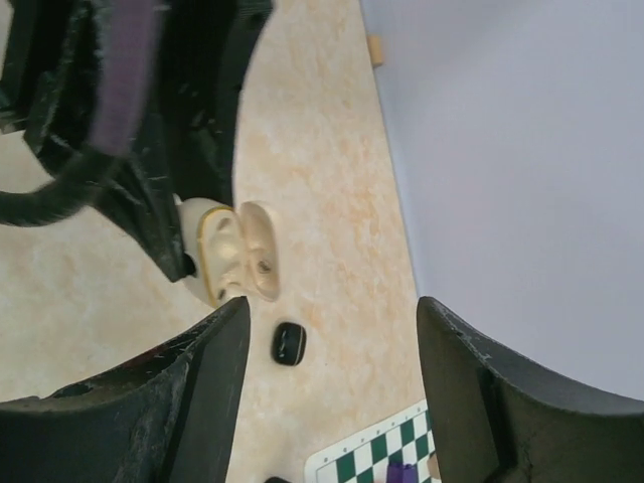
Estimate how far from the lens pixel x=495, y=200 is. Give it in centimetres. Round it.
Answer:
68
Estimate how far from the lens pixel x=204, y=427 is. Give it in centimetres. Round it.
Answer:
10
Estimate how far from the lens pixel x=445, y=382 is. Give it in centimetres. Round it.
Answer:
11
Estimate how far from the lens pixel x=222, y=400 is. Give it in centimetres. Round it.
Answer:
11
